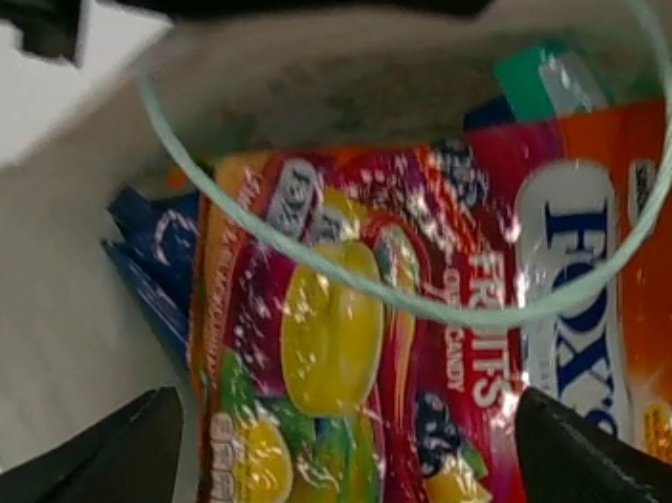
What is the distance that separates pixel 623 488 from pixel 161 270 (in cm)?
18.2

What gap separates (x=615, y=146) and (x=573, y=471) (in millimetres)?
132

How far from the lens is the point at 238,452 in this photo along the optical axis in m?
0.22

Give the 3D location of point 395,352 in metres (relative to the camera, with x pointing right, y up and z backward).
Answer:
(0.017, -0.030, -0.220)

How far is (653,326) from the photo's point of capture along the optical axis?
21.1 centimetres

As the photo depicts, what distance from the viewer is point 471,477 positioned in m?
0.21

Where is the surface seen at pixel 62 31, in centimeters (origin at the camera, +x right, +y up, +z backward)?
(-4.5, 3.6, -12.7)

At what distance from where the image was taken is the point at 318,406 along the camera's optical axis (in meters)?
0.22

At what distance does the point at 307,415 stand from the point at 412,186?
75 mm

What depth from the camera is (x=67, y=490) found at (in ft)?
0.30

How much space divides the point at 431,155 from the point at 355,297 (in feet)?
0.16

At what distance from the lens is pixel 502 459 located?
20.8cm

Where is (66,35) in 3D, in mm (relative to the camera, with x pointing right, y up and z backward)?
(-45, 36, -127)

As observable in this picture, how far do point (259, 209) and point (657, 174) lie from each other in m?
0.12

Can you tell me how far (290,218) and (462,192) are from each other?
0.05m

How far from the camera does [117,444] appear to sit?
11.1 cm

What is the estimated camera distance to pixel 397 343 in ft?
0.72

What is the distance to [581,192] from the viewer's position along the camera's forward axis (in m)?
0.22
